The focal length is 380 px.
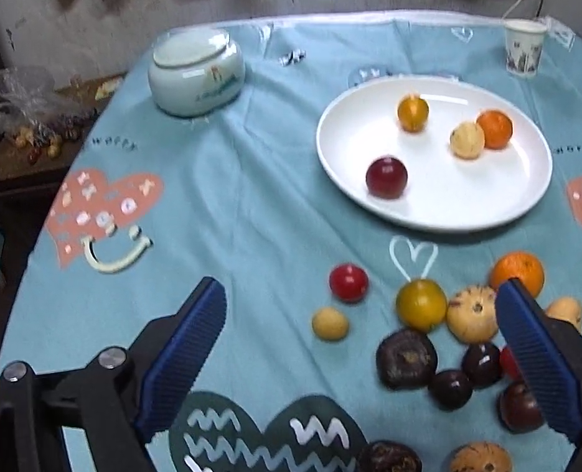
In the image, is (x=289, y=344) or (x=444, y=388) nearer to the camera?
(x=444, y=388)

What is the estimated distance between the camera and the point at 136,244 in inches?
13.81

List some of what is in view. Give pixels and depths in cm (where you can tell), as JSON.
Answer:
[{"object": "plastic bag", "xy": [27, 99]}, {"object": "pale lidded jar", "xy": [196, 71], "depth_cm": 42.9}, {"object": "blue tablecloth", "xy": [260, 230], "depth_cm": 35.1}, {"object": "white plate", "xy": [434, 211]}, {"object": "pale round fruit", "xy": [467, 140], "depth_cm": 35.4}, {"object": "dark red plum", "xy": [386, 177], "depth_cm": 33.1}]

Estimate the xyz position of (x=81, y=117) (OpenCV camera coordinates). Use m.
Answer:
(-0.624, -0.309, 0.959)

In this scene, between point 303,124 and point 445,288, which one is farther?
point 303,124

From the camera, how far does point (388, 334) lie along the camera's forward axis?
279 millimetres

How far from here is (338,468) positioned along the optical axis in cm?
22.2

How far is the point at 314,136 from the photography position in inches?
16.71

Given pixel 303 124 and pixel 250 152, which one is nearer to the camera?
pixel 250 152

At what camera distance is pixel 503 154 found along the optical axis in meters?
0.371

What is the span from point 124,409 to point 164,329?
0.091 ft

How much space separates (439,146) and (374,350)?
24.3 centimetres

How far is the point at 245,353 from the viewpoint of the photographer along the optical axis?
0.280 meters

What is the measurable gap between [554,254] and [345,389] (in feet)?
0.736

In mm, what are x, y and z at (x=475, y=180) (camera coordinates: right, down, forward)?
(187, -54, 355)

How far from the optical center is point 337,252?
0.326 meters

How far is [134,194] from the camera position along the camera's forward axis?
0.391 m

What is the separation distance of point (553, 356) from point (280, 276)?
0.258 meters
